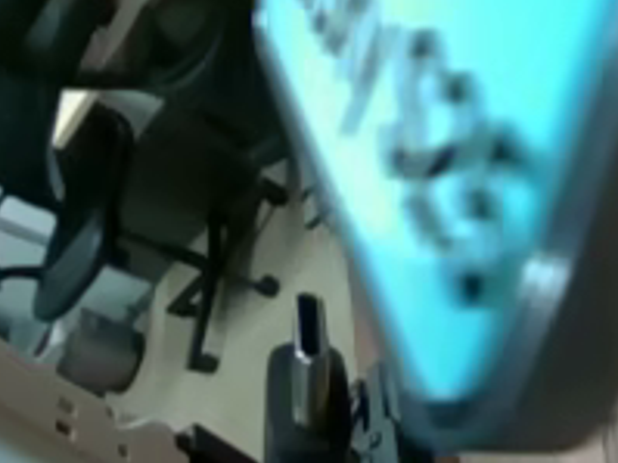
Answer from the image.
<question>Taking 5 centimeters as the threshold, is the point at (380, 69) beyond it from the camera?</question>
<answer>yes</answer>
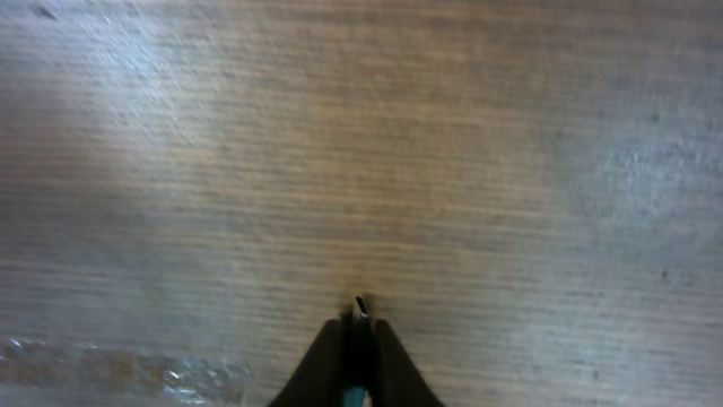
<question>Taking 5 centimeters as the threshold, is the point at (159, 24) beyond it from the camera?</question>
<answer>yes</answer>
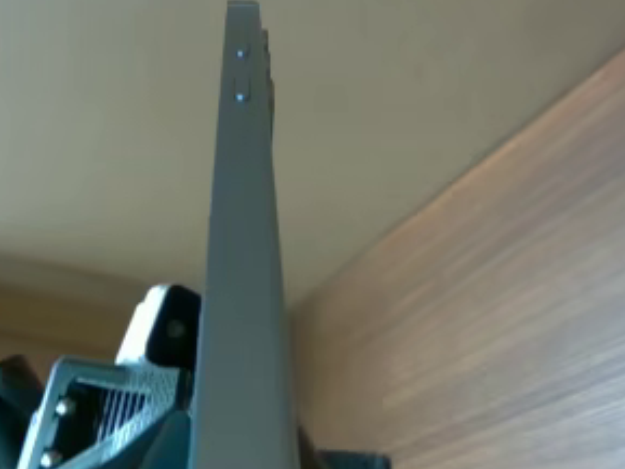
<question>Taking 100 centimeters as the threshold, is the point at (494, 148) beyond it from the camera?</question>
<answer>no</answer>
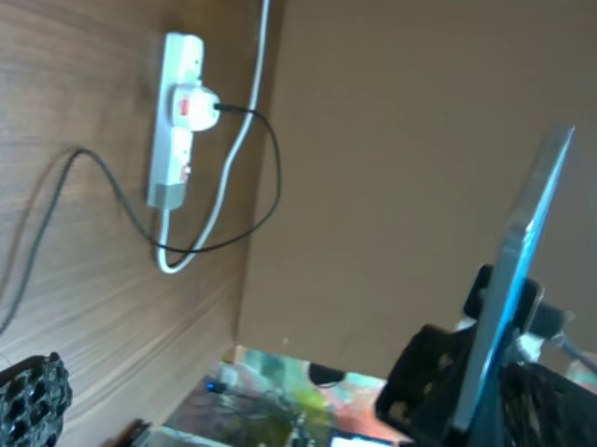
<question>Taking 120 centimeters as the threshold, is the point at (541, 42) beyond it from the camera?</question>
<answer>no</answer>
